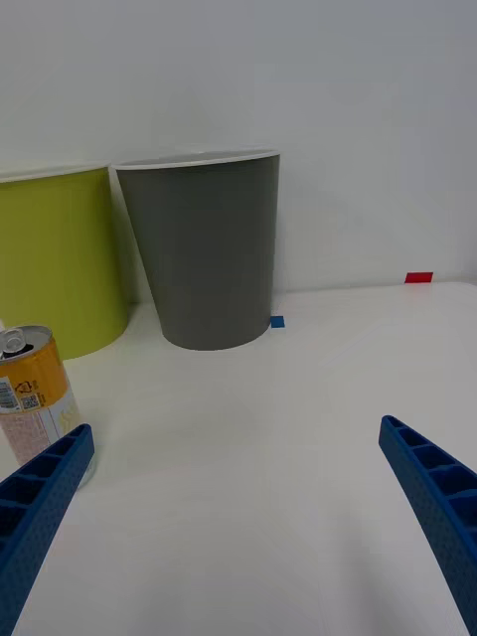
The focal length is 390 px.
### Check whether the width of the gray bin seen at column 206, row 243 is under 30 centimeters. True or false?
true

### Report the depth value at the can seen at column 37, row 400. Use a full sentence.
Looking through the camera, the can seen at column 37, row 400 is about 27.2 centimeters away.

